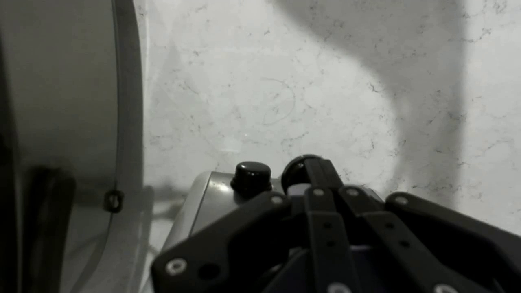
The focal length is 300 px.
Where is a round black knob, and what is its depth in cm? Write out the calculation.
Pixel: (250, 183)
Opposite edges: (232, 179), (270, 179)
Size in pixels = 270 - 232 = 38 px
True size ~ 2.6 cm
Depth = focal length * true size / size in pixels = 300 * 2.6 / 38 = 20.5 cm
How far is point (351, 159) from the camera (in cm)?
26.3
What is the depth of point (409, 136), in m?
0.260
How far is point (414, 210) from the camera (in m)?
0.113
